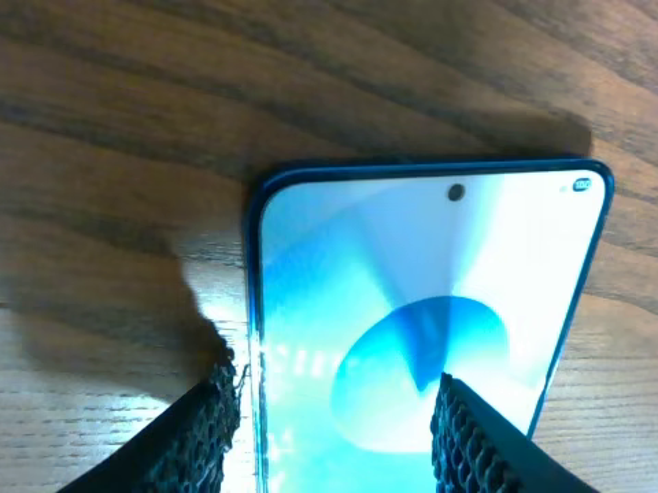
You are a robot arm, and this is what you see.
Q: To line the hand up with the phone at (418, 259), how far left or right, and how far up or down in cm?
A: 1.7cm right, then 3.3cm up.
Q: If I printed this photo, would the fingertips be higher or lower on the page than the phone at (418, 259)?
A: Lower.
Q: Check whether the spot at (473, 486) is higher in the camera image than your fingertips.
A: No.
